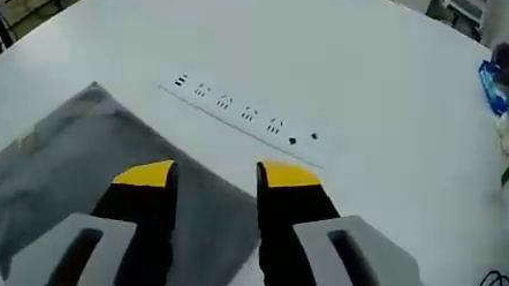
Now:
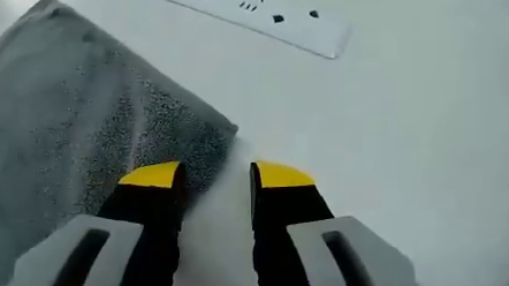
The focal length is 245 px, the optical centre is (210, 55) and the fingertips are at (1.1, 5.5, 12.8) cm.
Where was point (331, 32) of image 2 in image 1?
[323, 149]
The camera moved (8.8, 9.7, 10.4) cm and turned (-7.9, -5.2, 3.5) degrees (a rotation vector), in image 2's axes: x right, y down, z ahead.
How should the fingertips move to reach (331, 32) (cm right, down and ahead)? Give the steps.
In image 1: (323, 149)
Lens distortion: too large to triangulate
Estimated depth ≈ 18.5 cm
Right of the camera ≈ 10.0 cm
Down from the camera ≈ -1.9 cm
Offset = (right, down, depth) − fingertips = (10.0, -1.9, 18.5) − (1.1, 5.5, 12.8) = (8.9, -7.4, 5.7) cm
Between the fingers? no
